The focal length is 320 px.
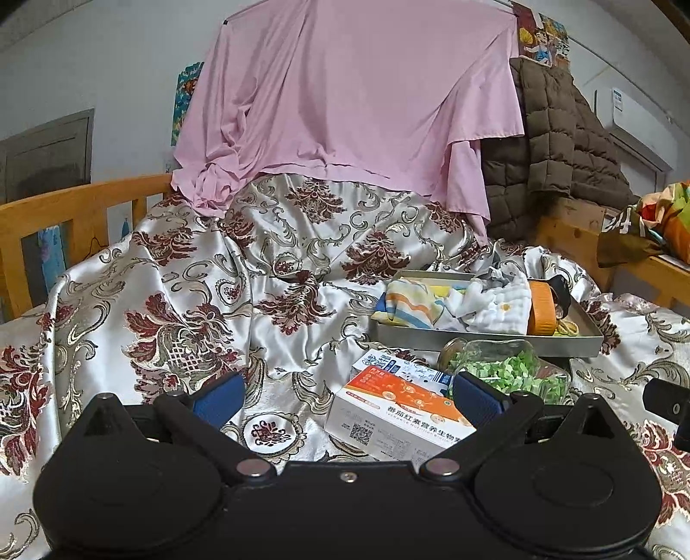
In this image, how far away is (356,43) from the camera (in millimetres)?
985

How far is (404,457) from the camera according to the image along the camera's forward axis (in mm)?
246

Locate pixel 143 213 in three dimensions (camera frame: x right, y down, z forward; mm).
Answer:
(-533, -216, 694)

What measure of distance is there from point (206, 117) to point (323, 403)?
1.198 meters

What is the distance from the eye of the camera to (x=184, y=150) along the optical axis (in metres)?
1.035

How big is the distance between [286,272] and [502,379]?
1.481ft

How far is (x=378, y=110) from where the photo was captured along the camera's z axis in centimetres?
108.3

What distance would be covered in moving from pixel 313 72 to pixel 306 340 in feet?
3.557

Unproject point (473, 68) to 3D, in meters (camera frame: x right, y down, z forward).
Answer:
(0.468, -0.859, 0.919)

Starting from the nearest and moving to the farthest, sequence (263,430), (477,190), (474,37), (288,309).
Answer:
(263,430), (288,309), (477,190), (474,37)

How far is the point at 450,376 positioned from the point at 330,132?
0.989 m

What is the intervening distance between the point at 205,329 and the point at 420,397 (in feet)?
0.845

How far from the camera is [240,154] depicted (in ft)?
3.376

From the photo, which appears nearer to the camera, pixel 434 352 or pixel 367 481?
pixel 367 481

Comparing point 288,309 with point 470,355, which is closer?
point 470,355

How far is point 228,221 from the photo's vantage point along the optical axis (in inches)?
29.81

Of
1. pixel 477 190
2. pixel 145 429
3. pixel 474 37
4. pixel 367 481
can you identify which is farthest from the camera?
pixel 474 37

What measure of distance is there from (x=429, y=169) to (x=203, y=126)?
0.887 meters

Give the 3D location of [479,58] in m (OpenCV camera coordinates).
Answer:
(0.549, -1.003, 0.997)

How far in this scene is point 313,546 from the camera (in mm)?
39

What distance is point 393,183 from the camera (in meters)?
0.988

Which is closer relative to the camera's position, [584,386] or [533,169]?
[584,386]

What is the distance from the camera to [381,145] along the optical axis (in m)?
1.121
